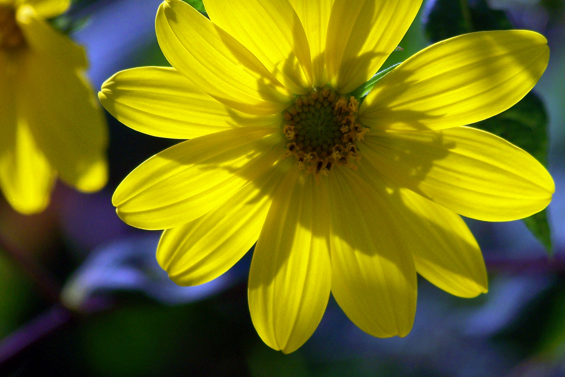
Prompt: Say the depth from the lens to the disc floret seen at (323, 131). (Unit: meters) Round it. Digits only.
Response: 0.15

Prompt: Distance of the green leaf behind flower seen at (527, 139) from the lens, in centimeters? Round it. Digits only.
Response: 14

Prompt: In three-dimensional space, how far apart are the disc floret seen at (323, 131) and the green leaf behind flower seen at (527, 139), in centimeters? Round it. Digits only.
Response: 3

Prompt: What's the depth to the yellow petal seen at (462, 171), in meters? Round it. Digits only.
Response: 0.13

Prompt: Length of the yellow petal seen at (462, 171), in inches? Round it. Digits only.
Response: 1

